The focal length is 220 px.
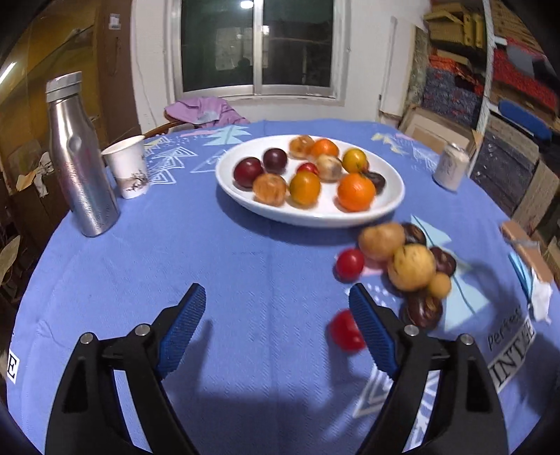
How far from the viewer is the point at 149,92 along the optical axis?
3.171 ft

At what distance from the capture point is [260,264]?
0.635 ft

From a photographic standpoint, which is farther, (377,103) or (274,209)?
(377,103)

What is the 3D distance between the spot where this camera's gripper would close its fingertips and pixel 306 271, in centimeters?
6.5

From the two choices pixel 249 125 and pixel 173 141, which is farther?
pixel 249 125

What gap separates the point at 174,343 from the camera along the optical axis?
0.069 metres

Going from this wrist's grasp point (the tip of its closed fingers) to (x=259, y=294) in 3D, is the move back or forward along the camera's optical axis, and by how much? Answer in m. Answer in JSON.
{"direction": "forward", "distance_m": 0.040}

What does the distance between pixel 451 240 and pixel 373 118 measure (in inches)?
58.20

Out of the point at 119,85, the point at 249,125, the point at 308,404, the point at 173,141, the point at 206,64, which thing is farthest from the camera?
the point at 206,64

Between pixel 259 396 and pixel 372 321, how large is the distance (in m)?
0.091

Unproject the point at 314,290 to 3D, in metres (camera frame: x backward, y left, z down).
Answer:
(-0.175, -0.032, 0.050)

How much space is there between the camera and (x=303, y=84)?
1.239 meters

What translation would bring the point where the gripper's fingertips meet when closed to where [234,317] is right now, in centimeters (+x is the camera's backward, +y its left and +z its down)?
(-2.3, 3.2, 3.2)

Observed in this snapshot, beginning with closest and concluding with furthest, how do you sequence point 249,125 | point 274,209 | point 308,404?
point 308,404 < point 274,209 < point 249,125

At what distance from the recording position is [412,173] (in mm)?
367

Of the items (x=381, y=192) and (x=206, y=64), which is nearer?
(x=381, y=192)

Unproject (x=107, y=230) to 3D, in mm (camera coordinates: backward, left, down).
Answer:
(-221, 224, 0)

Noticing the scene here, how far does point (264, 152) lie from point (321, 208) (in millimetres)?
117

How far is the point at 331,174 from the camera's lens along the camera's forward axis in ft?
0.914

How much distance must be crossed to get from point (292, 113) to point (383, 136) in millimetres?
924

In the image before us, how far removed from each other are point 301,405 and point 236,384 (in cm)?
4.5

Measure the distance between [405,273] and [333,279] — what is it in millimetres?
64

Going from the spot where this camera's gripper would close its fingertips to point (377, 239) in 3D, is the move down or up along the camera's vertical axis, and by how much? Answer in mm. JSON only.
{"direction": "up", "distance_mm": 27}

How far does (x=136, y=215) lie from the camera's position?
0.813 feet

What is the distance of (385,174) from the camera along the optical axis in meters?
0.290

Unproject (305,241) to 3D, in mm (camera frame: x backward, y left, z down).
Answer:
(-216, -29, 11)

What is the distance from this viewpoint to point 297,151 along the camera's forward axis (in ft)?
1.107
